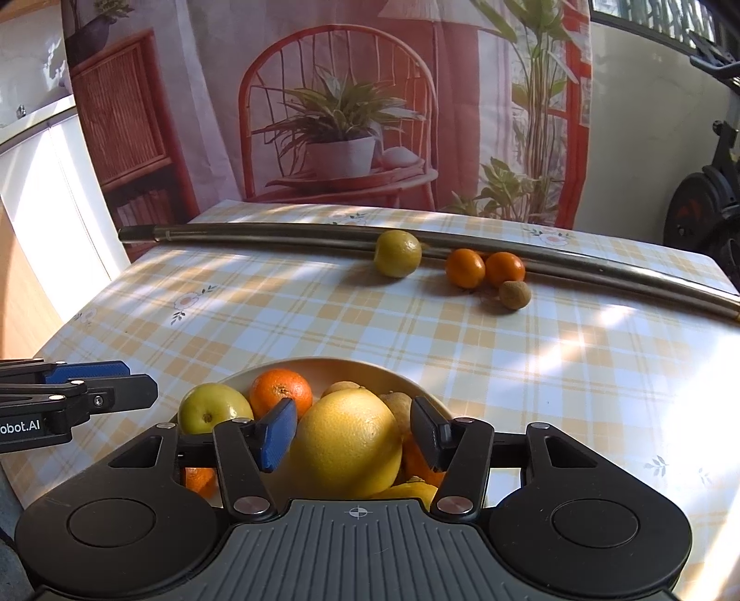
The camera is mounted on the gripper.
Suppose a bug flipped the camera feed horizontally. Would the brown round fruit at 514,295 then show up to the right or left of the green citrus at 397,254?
Left.

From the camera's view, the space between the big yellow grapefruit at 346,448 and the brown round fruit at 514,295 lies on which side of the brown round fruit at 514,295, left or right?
Left.

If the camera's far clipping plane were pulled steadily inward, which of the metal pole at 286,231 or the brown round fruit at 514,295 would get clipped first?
The metal pole.

